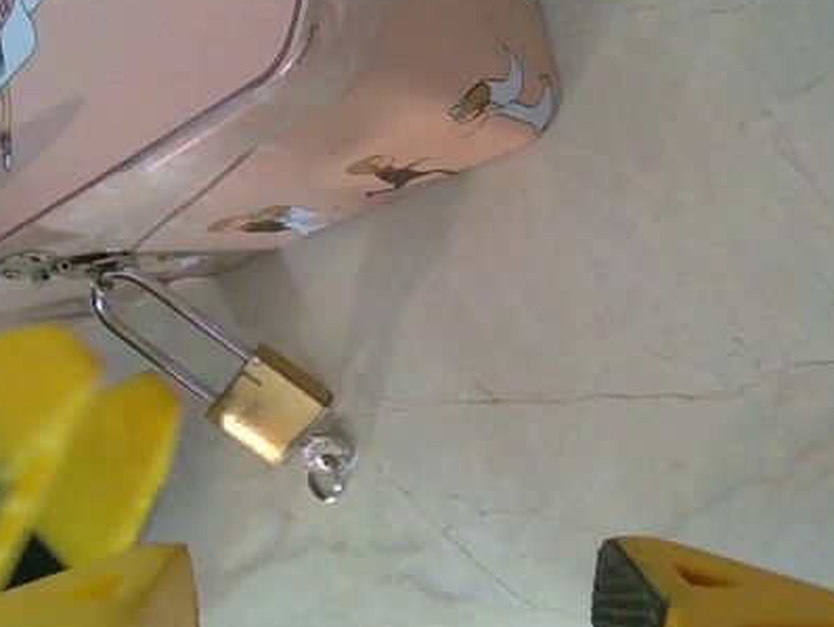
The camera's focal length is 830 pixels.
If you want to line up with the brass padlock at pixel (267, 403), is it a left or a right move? Left.
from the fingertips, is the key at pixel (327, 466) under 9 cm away No.
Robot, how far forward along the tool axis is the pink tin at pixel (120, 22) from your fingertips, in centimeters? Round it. About 11 cm.
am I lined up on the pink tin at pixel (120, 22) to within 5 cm No.
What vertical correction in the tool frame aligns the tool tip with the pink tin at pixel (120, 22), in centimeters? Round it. Up: 4 cm.
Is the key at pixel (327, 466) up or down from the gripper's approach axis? Down.
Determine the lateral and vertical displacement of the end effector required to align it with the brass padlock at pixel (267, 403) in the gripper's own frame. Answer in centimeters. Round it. Left: 3 cm / down: 6 cm.
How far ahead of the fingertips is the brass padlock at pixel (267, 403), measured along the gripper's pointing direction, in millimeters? About 123 mm.
